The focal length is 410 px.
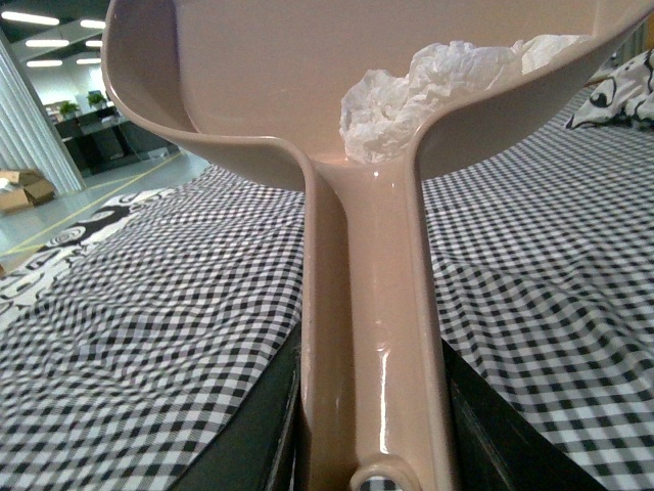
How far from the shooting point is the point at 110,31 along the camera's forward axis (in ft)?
0.613

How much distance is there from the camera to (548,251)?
0.577 meters

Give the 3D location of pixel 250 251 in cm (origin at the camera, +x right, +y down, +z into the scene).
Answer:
(-12.6, 0.0, 68.0)

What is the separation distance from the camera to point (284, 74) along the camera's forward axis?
0.201 m

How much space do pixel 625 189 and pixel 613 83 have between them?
0.441m

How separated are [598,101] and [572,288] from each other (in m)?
0.763

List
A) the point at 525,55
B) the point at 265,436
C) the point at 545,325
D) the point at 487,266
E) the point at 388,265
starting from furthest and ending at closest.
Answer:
the point at 487,266 > the point at 545,325 > the point at 525,55 > the point at 388,265 > the point at 265,436

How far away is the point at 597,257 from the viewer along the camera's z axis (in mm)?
526

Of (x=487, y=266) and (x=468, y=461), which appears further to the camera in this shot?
(x=487, y=266)

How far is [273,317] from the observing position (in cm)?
49.7

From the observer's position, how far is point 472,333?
0.448 meters

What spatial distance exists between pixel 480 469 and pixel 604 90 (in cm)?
119.7

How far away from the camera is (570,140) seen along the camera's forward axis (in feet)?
3.187

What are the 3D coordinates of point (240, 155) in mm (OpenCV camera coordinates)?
(-25, -28, 118)

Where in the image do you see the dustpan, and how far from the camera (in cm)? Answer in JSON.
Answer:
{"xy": [257, 92], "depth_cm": 20.3}

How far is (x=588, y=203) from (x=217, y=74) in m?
0.679

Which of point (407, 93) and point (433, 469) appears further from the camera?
point (407, 93)

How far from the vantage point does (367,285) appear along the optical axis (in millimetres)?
102

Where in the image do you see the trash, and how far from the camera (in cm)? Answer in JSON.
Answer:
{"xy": [429, 88], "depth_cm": 15.6}
